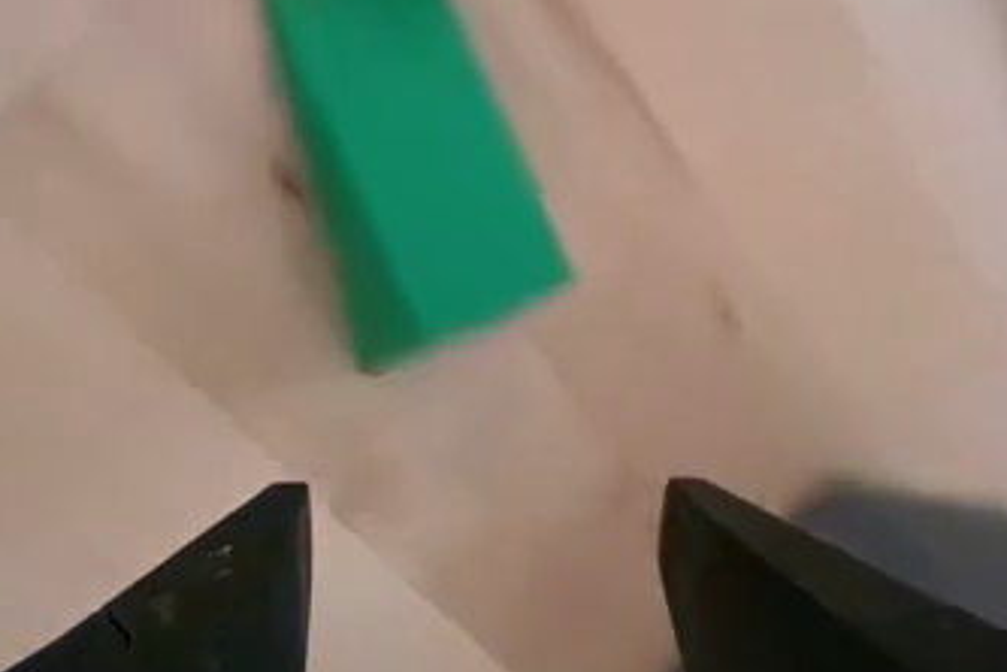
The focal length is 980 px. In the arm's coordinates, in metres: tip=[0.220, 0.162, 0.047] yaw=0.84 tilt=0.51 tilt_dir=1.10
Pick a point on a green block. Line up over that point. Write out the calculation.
Green block: at (409, 152)
Spot straight below the gripper: (312, 430)
Error right in the picture ≈ 0.013 m
Error up in the picture ≈ 0.041 m
Picture right, in the arm's axes = (cos(yaw), sin(yaw)) = (cos(0.84), sin(0.84)) = (0.667, 0.745)
Picture up, in the arm's axes = (-sin(yaw), cos(yaw)) = (-0.745, 0.667)
Move = error right × picture right + error up × picture up = 0.013 × (0.667, 0.745) + 0.041 × (-0.745, 0.667) = (-0.022, 0.037) m
Target = tip + move = (0.220, 0.162) + (-0.022, 0.037) = (0.198, 0.199) m
Length of the move = √((-0.022)² + 0.037²) = 0.043 m
Lined up before moving (within 0.02 m)? 0.043 ≥ 0.02, so no
